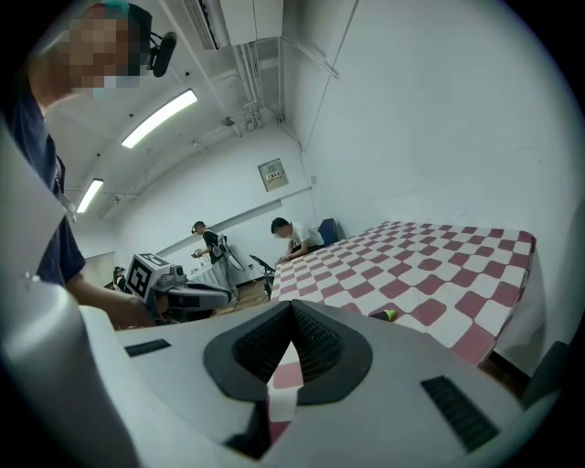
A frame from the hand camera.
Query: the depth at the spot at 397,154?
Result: 0.69 meters
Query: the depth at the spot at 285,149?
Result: 2.61 meters
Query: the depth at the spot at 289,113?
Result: 2.20 meters
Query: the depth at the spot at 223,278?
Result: 2.39 meters
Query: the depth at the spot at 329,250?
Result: 0.95 meters
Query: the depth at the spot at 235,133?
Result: 2.47 meters
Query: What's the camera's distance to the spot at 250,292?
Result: 2.50 meters
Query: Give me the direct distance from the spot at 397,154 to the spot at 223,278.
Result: 2.95 meters
